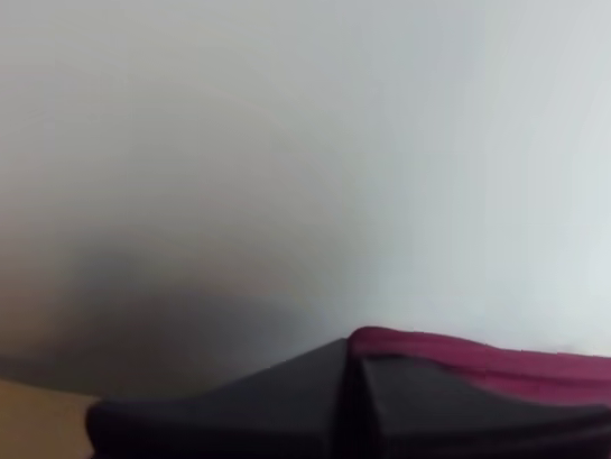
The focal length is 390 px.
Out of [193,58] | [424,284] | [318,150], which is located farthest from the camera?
[424,284]

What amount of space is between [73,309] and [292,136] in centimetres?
34.0

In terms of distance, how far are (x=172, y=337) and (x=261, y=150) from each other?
0.257 metres

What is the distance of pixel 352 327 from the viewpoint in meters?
0.515

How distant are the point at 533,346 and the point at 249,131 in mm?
663

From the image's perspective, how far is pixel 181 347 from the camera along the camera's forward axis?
1.534 feet

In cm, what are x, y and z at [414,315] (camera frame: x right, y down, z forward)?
(15.6, 12.5, 53.5)

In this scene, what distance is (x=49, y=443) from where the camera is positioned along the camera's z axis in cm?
28.6

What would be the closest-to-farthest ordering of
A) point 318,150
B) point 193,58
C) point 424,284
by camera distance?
point 193,58 → point 318,150 → point 424,284

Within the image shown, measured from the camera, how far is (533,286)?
0.578 meters

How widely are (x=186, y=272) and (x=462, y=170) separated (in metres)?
0.358

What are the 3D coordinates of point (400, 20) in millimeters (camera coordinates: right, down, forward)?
(97, -229, 369)

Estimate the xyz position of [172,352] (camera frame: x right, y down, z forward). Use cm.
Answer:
(-17.8, 15.8, 46.8)

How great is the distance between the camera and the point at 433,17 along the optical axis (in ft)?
1.222

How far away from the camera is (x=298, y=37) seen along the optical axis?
0.358 m

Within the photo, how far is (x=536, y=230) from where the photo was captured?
1.735ft

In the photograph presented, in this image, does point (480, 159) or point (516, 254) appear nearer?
point (480, 159)

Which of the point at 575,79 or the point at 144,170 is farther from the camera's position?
the point at 575,79

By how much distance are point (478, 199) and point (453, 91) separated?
0.152 meters

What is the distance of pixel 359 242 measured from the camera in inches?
18.38

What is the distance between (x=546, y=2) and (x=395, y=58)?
256 millimetres

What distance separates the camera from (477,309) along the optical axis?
56.3 cm
